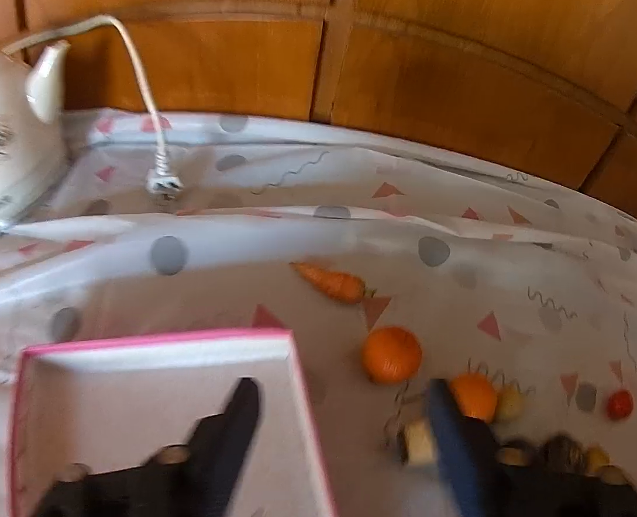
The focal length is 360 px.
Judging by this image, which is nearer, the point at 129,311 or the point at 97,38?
the point at 129,311

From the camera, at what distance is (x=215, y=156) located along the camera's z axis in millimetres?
360

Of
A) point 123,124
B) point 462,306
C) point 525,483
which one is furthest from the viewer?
point 123,124

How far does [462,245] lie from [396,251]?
0.065m

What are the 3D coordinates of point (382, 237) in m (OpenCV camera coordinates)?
(0.054, -0.018, 0.301)

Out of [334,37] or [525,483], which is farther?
[334,37]

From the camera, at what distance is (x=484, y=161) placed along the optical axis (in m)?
0.393

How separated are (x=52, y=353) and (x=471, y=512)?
240 mm

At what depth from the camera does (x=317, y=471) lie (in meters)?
0.162

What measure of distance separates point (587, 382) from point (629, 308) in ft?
0.375

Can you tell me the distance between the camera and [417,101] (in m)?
0.359

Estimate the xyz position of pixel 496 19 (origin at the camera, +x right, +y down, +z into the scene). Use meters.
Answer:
(0.171, -0.247, 0.270)

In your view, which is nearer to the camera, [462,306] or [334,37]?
[462,306]

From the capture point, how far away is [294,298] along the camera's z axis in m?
0.266

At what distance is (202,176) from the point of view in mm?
338

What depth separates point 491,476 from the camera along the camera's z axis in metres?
0.064

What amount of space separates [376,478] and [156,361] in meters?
0.156

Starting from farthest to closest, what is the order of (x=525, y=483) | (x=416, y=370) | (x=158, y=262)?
(x=158, y=262), (x=416, y=370), (x=525, y=483)

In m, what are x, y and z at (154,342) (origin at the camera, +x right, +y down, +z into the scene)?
(-0.100, 0.049, 0.197)

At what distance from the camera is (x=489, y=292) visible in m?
0.301

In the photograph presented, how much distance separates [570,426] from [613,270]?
0.223 m

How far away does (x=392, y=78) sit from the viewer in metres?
0.342

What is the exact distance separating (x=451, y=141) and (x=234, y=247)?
284 millimetres
